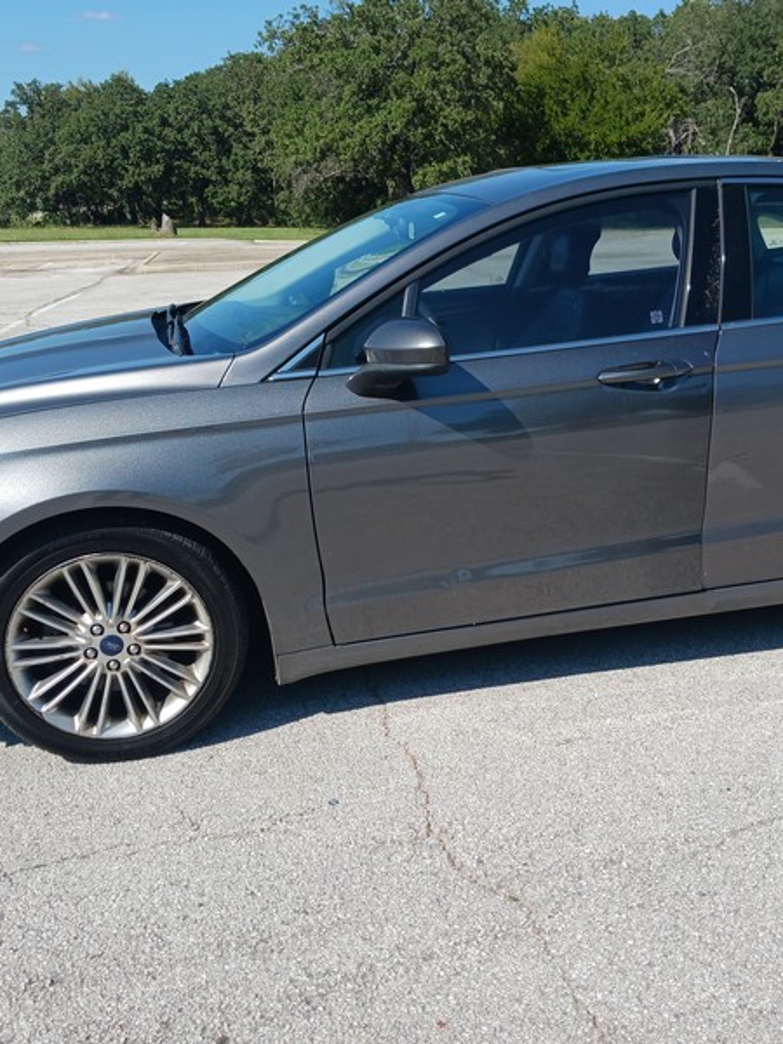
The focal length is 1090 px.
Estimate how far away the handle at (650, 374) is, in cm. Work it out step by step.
Edges: (596, 377), (691, 372)
Physical size ≈ 24.8 cm
Apparent size = sqrt((691 - 596)^2 + (377 - 372)^2) = 95 px
Depth = focal length * physical size / apparent size = 1090 * 24.8 / 95 = 284.5 cm
